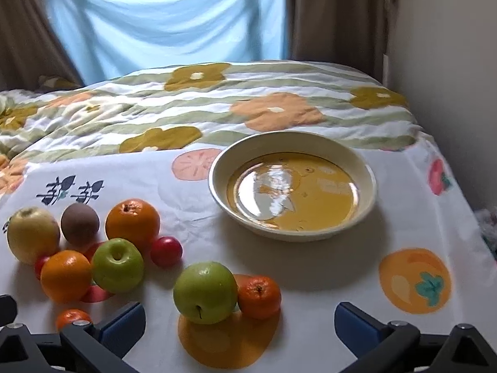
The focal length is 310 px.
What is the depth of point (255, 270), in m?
0.301
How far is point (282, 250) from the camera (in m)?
0.315
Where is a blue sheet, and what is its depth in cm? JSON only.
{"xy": [168, 21], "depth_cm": 131.0}
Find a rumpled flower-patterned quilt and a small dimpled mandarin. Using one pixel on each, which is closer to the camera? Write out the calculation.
Rumpled flower-patterned quilt: pixel (151, 103), depth ≈ 104.7 cm
Small dimpled mandarin: pixel (259, 297), depth ≈ 25.1 cm
Depths: 25.1 < 104.7
Closer to the camera: small dimpled mandarin
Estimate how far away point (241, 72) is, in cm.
112.9
